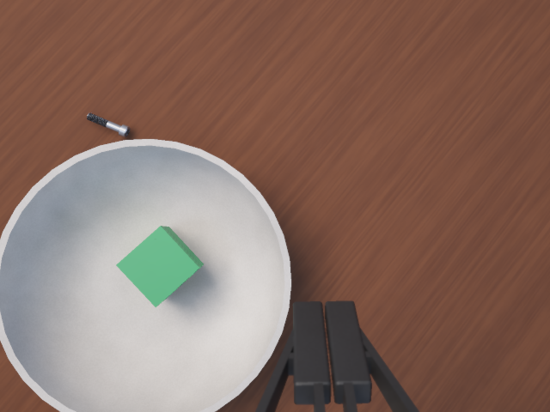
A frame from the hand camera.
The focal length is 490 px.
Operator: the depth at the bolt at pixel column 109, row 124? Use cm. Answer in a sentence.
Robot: The depth is 25.2 cm.
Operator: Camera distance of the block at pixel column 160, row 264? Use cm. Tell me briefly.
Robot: Approximately 22.4 cm.
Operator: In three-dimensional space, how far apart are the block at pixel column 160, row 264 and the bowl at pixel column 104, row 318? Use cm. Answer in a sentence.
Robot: The distance is about 4.9 cm.
